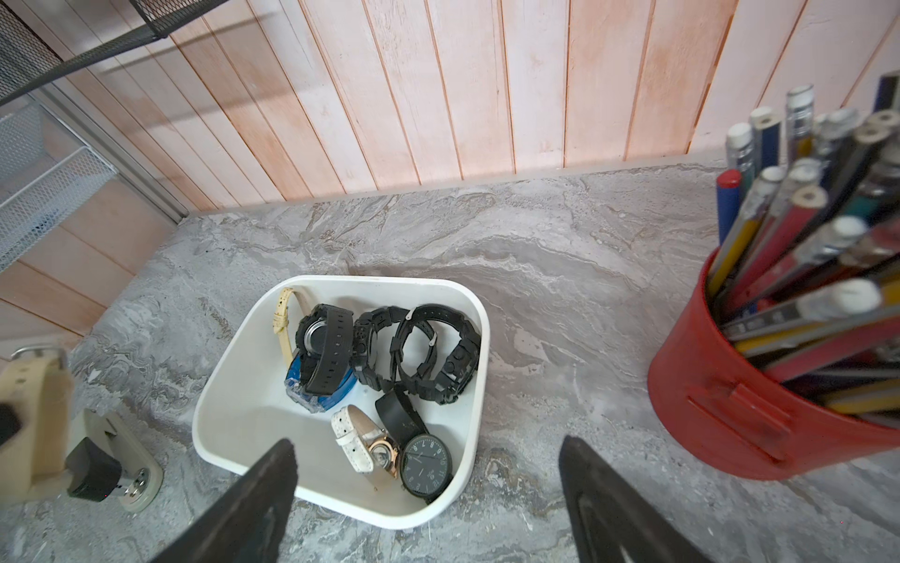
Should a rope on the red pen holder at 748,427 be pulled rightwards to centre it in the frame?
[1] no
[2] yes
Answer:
1
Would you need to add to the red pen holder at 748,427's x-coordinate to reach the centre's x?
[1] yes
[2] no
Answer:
2
